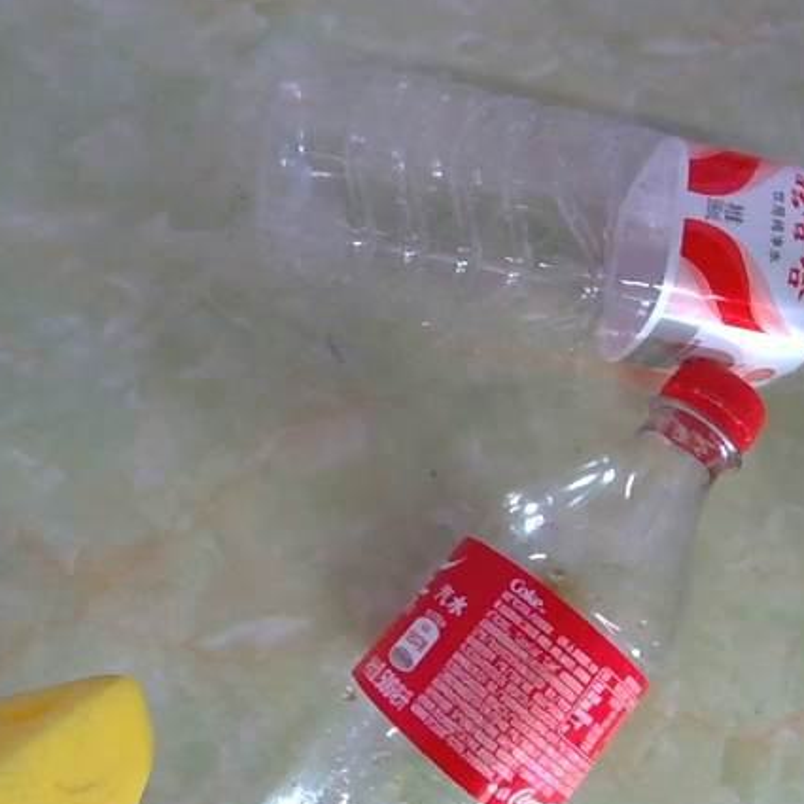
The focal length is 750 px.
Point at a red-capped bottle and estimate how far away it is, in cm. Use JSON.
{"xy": [507, 723], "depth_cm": 16.4}
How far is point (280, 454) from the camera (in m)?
0.23
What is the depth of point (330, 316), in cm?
23.7
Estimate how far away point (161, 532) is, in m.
0.22
